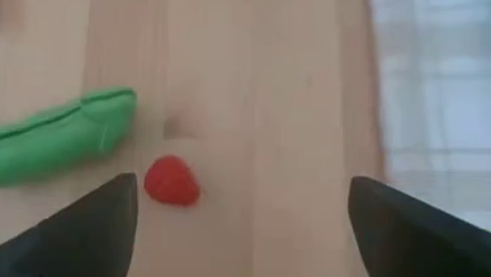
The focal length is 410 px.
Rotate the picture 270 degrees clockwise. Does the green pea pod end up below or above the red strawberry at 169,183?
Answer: below
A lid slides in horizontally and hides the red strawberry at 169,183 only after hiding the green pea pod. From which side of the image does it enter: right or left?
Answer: left
